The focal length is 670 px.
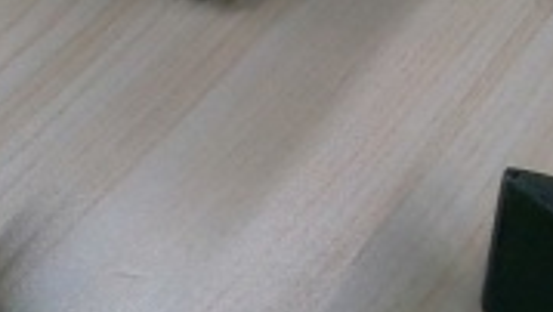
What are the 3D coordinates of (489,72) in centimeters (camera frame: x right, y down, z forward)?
(3.9, -1.6, 13.4)

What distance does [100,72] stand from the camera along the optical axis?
12.2 centimetres

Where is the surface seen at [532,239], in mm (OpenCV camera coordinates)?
(28, 9, 81)

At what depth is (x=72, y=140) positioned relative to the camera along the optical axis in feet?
0.374

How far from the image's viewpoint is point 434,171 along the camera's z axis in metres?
0.121

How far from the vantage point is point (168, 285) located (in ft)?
0.341

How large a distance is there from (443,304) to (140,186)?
0.052m

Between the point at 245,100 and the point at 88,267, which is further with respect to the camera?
the point at 245,100

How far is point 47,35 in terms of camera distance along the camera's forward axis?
124 millimetres

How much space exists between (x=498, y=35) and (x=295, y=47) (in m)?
0.040

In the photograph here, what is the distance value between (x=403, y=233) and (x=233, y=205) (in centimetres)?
2.8

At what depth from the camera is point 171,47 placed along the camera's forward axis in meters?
0.127

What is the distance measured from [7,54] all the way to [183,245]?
51mm

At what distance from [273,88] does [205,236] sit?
3.2cm

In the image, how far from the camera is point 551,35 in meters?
0.141

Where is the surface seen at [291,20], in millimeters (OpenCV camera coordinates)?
(2, -27, 134)

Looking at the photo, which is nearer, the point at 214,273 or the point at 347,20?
the point at 214,273

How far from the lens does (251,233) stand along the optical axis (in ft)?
0.362

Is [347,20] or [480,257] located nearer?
[480,257]

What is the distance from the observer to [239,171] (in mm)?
116

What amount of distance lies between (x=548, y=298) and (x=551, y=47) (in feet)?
0.248
